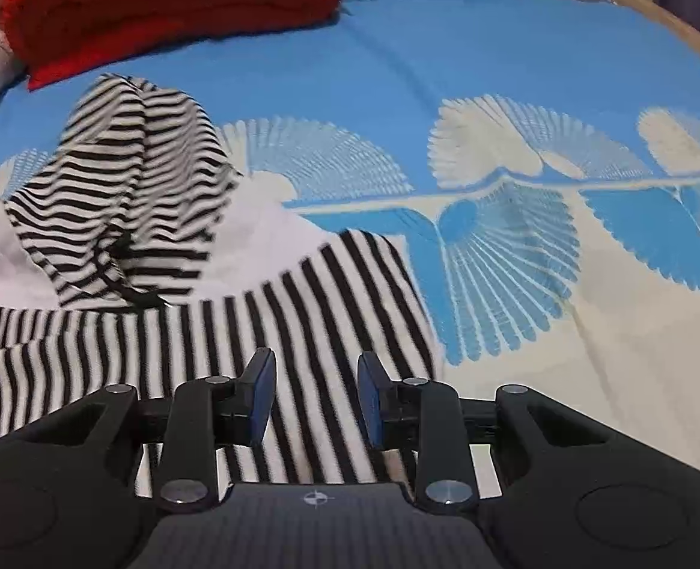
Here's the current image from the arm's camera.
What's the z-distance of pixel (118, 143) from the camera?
38.4 cm
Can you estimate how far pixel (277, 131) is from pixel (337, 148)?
7.3 cm
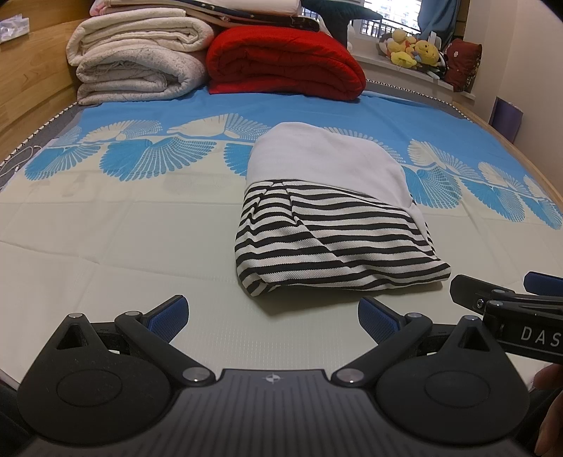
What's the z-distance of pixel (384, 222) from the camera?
29.2 cm
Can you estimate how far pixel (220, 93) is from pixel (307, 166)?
65.5 cm
